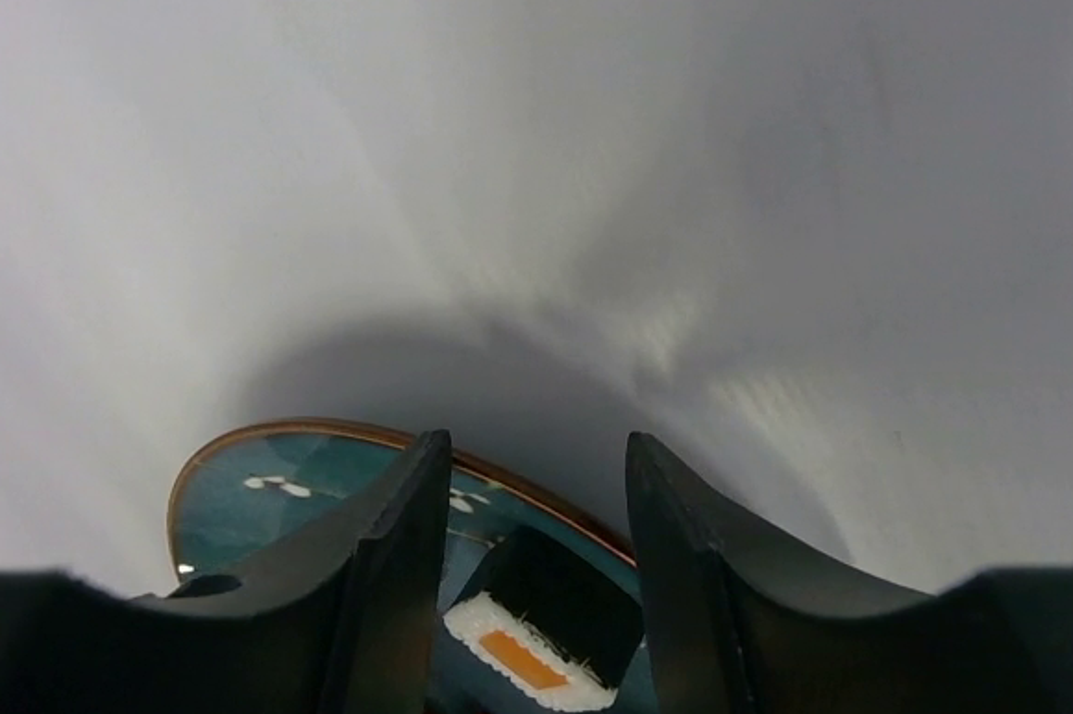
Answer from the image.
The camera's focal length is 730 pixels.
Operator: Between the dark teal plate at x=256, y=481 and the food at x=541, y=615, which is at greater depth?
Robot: dark teal plate
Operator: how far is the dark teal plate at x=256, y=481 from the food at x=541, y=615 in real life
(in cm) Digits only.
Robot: 9.9
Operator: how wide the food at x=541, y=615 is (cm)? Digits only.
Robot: 4.2
